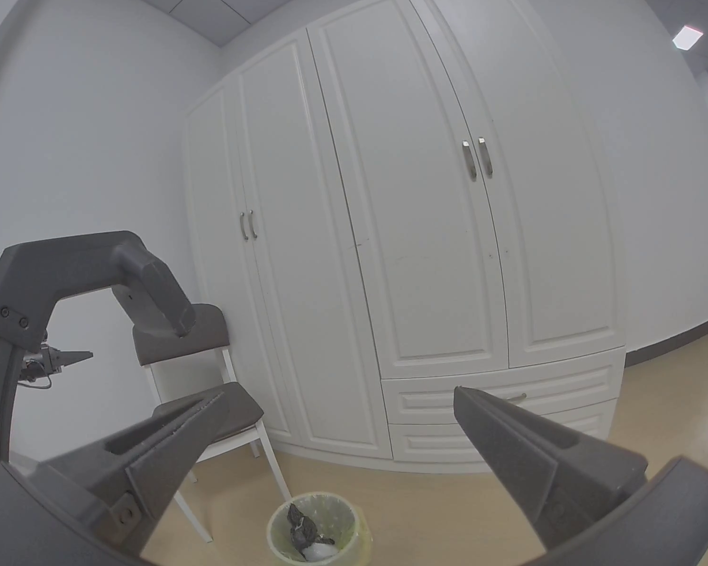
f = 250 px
[request] Where along the depth axis is the surface at 163,395, counting from the camera in centimetres? Reply in plain English.
[reply] The camera is 93.4 cm from the surface at 163,395.
[request] Where along the depth axis is the surface at 490,360, counting from the camera in centimetres? Reply in plain English.
[reply] Looks like 66.0 cm.
[request] Using depth, how far is the surface at 355,143 from the surface at 214,374 in centimetres? Reply in plain English.
[reply] Around 135.1 cm, point to point.
[request] does the surface at 469,78 exceed 110 cm in distance from the camera
Return a boolean.
[reply] false
[request] How far into the scene is the surface at 378,344, counting from the camera in centimetres? Reply in plain English.
[reply] It's about 76.7 cm away.
[request] The surface at 191,371 is how far from the camera in centimetres? Reply in plain English.
[reply] Looks like 110.1 cm.
